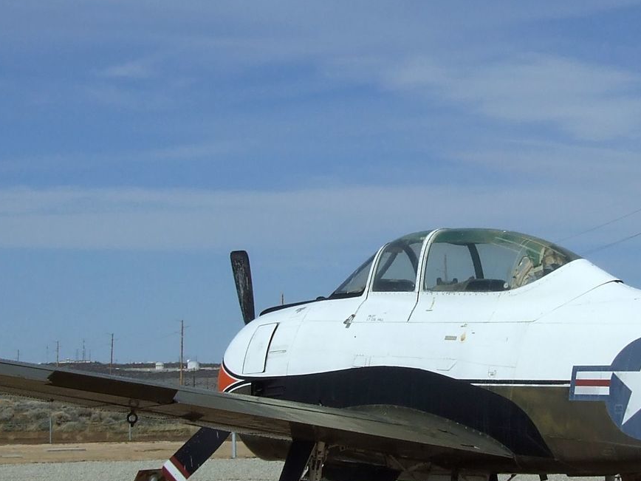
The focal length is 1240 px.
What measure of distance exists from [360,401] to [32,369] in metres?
3.47

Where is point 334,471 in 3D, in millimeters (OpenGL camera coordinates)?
(140, -2345, -12634)

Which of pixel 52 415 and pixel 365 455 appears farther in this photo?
pixel 52 415

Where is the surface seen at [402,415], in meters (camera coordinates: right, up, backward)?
(0.77, -1.64, -11.57)

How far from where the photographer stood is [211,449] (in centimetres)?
1309

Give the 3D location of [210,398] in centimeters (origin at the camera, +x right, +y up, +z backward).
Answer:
(-92, -133, -1059)

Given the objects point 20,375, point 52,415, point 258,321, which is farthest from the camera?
point 52,415

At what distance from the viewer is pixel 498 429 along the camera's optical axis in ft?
36.0

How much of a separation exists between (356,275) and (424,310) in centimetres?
121

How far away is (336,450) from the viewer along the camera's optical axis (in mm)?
11802

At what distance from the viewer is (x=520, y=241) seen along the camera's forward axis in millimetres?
11754

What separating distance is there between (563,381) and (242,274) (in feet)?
21.3

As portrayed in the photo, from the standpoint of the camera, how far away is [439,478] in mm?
11712

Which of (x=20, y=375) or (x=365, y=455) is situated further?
(x=365, y=455)

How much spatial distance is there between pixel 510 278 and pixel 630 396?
1.95 metres

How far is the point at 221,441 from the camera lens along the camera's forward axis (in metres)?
13.3

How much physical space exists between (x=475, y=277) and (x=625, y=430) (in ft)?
7.78

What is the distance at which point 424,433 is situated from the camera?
36.3ft

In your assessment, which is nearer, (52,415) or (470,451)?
(470,451)

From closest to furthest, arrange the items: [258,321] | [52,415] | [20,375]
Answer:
1. [20,375]
2. [258,321]
3. [52,415]

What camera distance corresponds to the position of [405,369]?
11718 mm

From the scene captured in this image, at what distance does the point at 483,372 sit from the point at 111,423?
49775mm

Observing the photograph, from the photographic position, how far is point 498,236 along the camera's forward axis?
39.0ft
